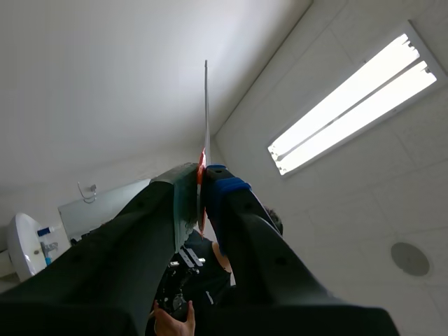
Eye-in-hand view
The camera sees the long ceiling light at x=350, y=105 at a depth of 138 cm.
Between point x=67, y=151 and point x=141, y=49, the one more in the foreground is point x=141, y=49.
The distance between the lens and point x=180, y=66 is 147 cm.
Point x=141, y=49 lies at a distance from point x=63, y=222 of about 168 cm.
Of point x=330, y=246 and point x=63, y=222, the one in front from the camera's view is point x=330, y=246.
